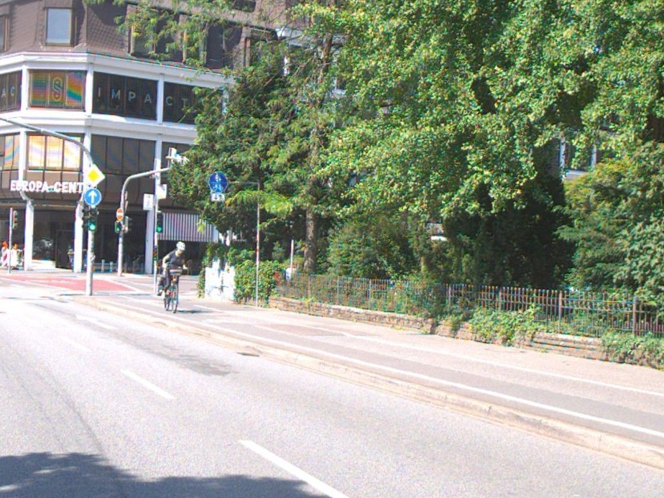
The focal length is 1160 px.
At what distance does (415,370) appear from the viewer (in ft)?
52.6

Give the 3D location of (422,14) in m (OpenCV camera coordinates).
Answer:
(1.70, -4.19, 21.99)

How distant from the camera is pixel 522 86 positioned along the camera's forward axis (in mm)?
20677

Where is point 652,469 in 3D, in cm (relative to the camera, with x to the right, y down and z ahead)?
(255, 167, 948)

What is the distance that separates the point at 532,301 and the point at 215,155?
19557 millimetres

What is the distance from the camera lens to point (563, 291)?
23.2m

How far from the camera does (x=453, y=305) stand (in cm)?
2396

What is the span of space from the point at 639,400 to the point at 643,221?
5.41 m

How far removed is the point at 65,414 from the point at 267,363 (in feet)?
23.1

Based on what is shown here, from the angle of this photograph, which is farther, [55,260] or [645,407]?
[55,260]

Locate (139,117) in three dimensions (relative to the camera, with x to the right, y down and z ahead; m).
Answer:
(-10.90, -7.08, 64.88)

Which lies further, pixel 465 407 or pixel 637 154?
pixel 637 154

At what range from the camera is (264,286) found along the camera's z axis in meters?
34.1

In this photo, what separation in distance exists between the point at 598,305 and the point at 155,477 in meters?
12.8

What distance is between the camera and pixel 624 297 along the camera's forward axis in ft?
61.6

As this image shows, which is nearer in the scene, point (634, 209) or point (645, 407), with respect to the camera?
point (645, 407)

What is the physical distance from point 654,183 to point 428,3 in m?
5.36

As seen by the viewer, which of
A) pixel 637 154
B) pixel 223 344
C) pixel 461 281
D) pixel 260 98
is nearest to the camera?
pixel 637 154

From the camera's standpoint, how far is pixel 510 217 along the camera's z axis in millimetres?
22338

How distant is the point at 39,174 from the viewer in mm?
62532

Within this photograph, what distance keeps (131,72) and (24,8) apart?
23.2 ft

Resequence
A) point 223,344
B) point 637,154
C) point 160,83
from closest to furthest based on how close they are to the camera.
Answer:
point 637,154 < point 223,344 < point 160,83

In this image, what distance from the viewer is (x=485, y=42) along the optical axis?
817 inches
